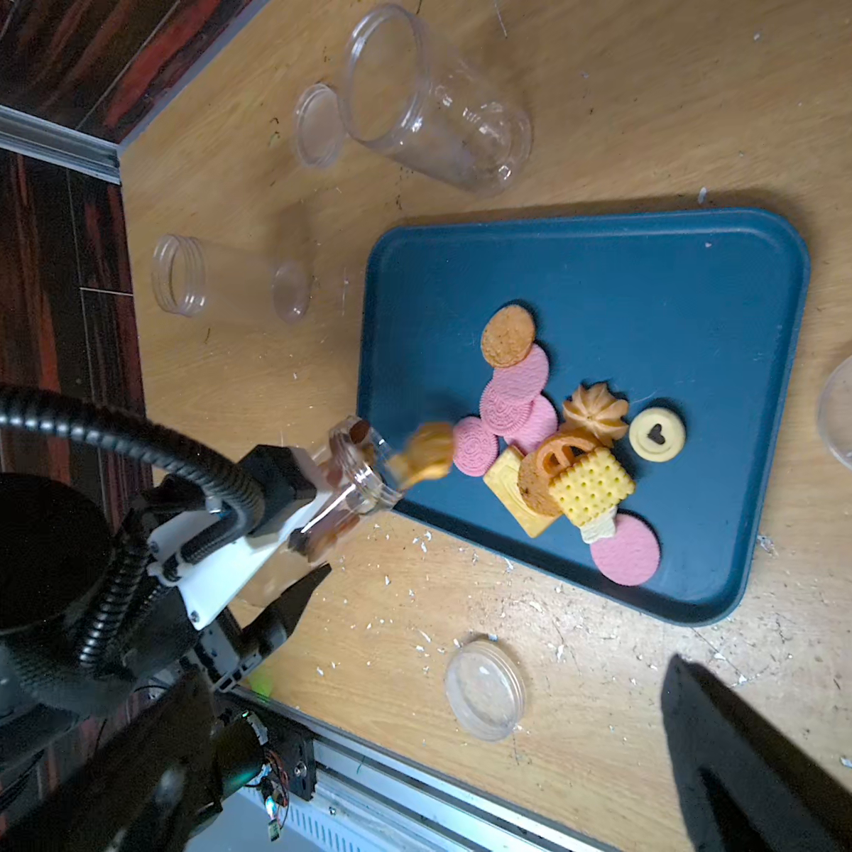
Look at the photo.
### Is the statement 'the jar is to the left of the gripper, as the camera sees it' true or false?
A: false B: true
B

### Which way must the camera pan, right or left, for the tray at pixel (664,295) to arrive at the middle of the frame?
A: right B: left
A

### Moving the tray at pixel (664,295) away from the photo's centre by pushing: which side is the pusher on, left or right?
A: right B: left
B

